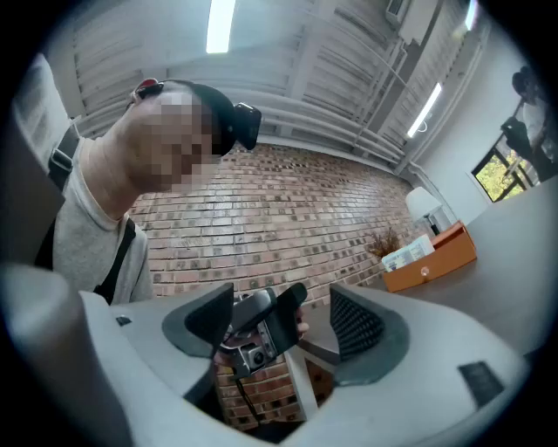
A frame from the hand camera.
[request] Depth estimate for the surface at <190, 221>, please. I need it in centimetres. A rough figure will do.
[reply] 63
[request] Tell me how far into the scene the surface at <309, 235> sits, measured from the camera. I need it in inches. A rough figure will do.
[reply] 30
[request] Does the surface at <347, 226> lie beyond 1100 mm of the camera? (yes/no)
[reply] no
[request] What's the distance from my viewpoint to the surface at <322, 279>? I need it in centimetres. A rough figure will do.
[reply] 63
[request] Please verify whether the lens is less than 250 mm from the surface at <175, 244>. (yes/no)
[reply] no
